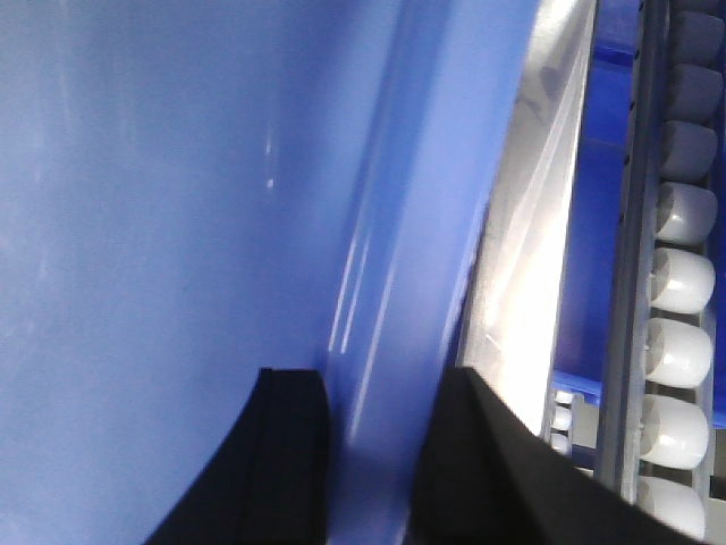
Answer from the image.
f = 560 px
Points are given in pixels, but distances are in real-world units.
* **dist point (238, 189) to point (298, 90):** 4.0 centimetres
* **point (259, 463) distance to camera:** 7.8 centimetres
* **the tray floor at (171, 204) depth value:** 18.5 centimetres
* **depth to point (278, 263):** 18.2 centimetres
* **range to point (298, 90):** 19.2 centimetres
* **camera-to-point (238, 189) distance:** 18.7 centimetres
